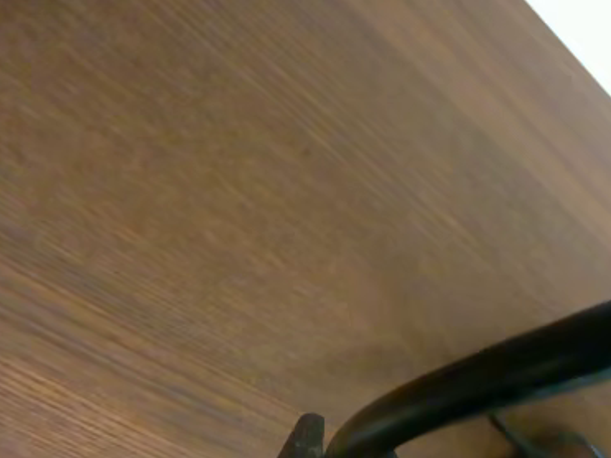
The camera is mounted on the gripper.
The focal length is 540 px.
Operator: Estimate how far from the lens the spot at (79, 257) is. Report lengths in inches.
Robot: About 9.9 in.
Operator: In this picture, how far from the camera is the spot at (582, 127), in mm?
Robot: About 457 mm.
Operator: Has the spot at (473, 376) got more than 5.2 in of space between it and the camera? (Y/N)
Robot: N.
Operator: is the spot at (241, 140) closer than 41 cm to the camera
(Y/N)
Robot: Y.
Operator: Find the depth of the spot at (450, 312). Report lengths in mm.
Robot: About 343 mm.
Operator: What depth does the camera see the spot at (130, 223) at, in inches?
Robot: About 10.4 in.
